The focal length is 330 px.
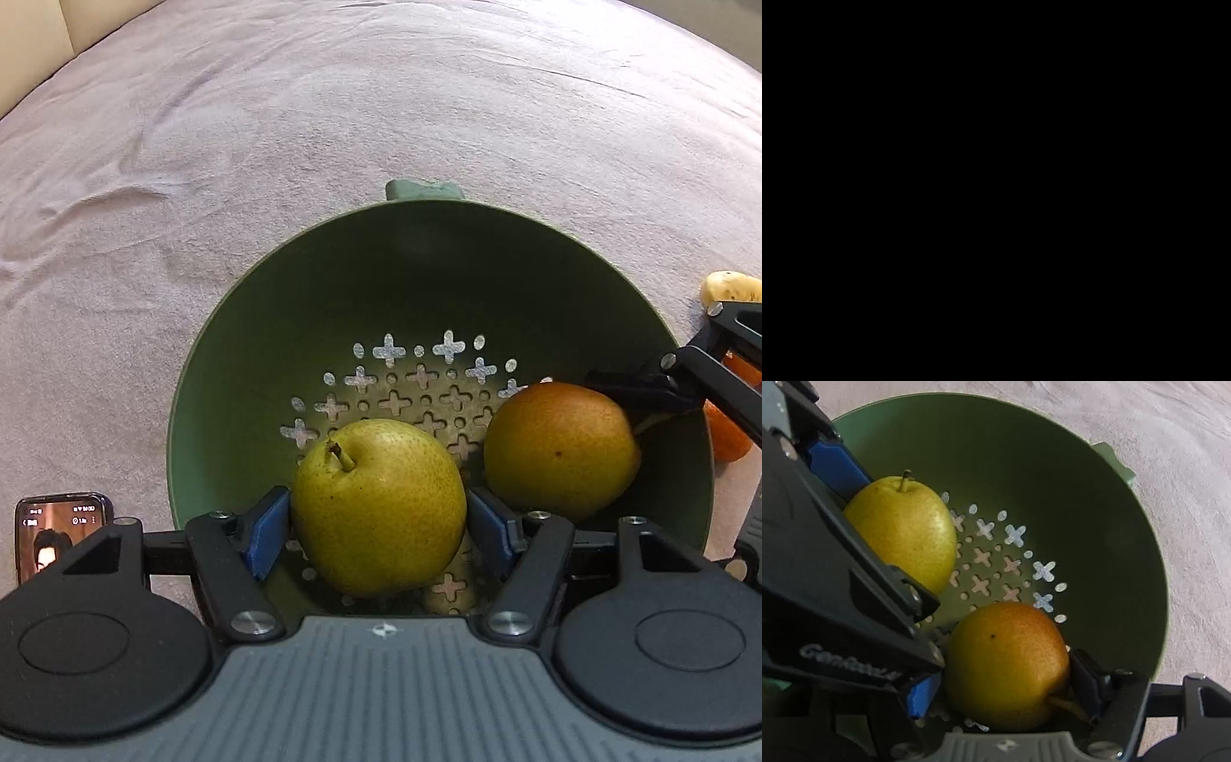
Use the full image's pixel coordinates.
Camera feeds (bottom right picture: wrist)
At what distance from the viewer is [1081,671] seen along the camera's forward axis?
115 mm

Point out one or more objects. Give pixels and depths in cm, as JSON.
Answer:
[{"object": "orange-red pear", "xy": [1006, 663], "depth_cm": 12.0}]

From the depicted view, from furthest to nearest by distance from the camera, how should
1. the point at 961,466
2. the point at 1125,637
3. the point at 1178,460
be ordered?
the point at 1178,460 → the point at 961,466 → the point at 1125,637

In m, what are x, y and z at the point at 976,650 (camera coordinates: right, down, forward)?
(-0.008, 0.030, 0.125)

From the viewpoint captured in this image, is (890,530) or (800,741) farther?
(890,530)

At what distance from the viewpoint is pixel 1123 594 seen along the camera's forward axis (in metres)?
0.168

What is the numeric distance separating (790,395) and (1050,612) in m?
0.187

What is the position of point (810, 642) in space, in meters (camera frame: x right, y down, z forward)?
(-0.029, 0.011, 0.045)

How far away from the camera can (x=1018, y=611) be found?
0.436 feet

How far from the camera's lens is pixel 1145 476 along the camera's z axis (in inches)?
12.58

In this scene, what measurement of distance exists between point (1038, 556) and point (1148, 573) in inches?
3.36

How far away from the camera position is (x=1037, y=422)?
0.584 feet

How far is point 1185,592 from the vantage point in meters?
0.257

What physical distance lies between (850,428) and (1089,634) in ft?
0.564

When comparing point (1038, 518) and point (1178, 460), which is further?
point (1178, 460)

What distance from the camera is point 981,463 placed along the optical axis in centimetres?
20.4

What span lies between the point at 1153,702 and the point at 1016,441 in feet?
0.520

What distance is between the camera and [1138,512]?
16.6cm
